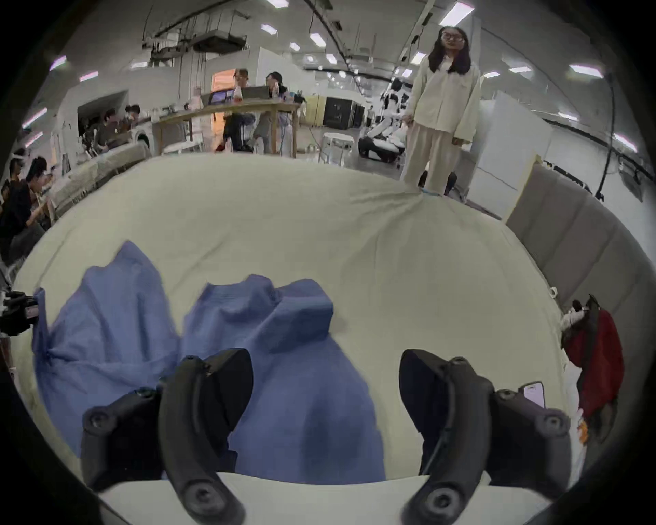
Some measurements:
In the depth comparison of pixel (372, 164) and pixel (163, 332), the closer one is pixel (163, 332).
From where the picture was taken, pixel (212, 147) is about 2.941 meters away.
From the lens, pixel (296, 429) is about 0.119 meters away.
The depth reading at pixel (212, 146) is 2.993 meters.
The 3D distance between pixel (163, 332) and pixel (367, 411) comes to 0.230 meters.
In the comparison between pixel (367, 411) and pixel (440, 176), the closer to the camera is pixel (367, 411).
